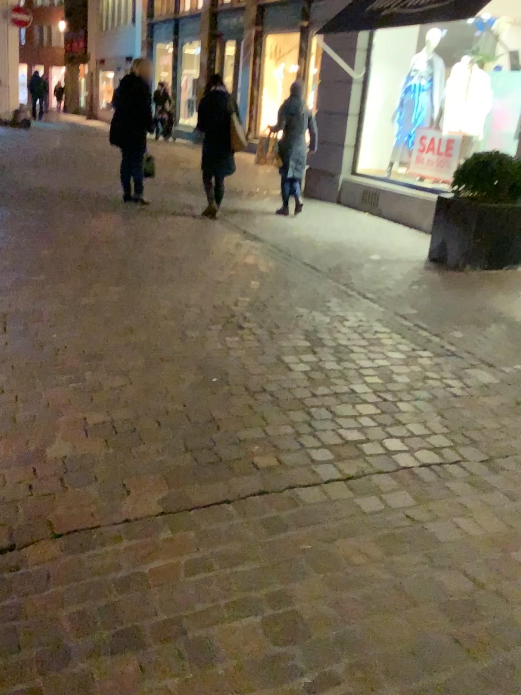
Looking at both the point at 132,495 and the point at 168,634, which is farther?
the point at 132,495

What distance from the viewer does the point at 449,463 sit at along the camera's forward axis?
268cm

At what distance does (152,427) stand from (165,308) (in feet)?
5.16

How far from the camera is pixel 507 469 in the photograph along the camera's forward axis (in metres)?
2.68

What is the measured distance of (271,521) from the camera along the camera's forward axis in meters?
2.20

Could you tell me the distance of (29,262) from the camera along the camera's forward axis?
4.94 m

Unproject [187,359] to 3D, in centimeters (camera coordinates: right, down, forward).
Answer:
(-36, 6, 344)

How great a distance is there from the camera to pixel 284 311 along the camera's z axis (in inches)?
173

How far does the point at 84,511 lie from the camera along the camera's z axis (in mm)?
2184

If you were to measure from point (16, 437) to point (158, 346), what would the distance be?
110 centimetres

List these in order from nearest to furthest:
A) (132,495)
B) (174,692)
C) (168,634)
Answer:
1. (174,692)
2. (168,634)
3. (132,495)

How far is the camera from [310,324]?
4209 mm

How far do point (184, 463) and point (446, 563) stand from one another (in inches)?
38.3

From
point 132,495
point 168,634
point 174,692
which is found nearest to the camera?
point 174,692

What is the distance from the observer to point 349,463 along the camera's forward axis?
2591 millimetres

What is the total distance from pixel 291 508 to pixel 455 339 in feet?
7.78

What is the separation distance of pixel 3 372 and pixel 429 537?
2051 millimetres

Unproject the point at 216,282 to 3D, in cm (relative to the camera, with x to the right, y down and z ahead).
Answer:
(-31, -46, 486)

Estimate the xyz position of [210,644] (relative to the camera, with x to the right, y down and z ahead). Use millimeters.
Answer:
(-124, 731, 1697)

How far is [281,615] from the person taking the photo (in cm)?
181

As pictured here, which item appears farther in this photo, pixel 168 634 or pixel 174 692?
pixel 168 634

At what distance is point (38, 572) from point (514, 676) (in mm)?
1268
